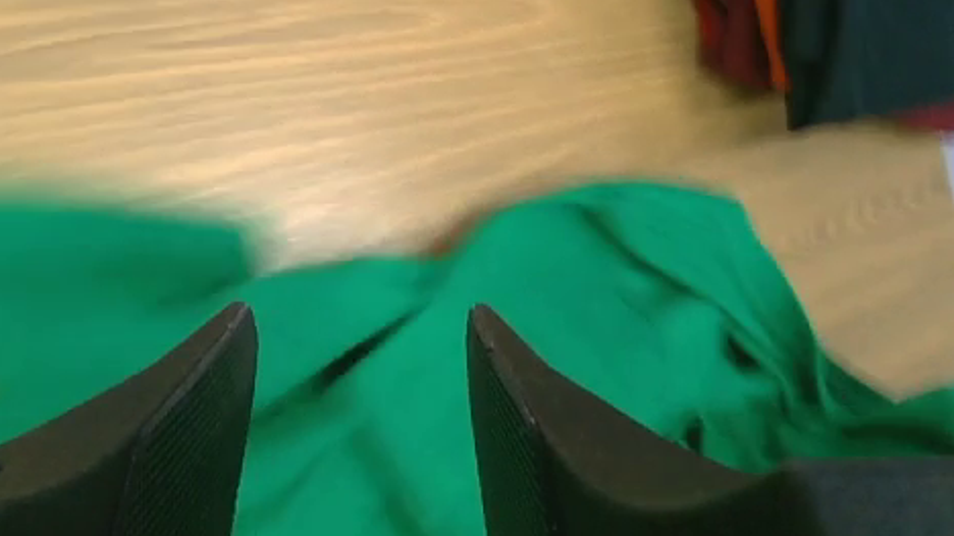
Which way is the green cloth at [645, 292] from the fingertips, left or right, and how far (centimetres)?
=> Right: 13.5 cm
depth of the green cloth at [645, 292]
I need it in centimetres.
=> About 40.1 cm
